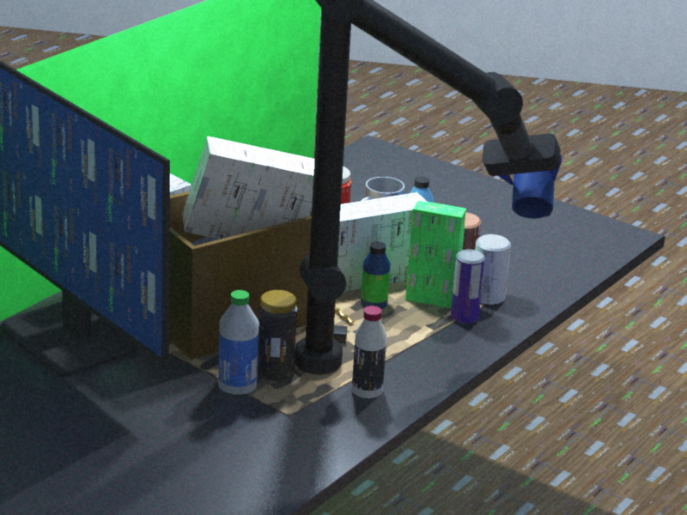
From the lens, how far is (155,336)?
279.7cm

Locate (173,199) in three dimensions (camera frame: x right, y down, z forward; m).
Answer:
(-0.307, -0.105, 3.070)

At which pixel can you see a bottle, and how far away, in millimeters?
(375, 276), 3155 millimeters

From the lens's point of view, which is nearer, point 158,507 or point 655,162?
point 158,507

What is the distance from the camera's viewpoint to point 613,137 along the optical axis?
5558 millimetres

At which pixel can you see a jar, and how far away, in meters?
(276,335), 2.898 meters

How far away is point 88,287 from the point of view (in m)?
2.925

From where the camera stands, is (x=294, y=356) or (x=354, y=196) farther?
(x=354, y=196)

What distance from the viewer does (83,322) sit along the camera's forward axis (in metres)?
3.012

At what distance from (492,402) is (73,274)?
1439 mm

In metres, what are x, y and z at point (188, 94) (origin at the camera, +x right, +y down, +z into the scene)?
(-0.328, -0.344, 3.586)

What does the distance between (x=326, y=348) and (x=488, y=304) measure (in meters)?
0.402

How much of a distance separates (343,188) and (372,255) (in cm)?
35.4

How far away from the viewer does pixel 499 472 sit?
382.5cm

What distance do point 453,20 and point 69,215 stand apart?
10.640ft

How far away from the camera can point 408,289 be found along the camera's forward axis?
3.216 metres

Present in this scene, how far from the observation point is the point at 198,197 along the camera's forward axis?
9.783 feet

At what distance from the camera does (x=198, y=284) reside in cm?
293.4

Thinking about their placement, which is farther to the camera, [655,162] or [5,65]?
[655,162]
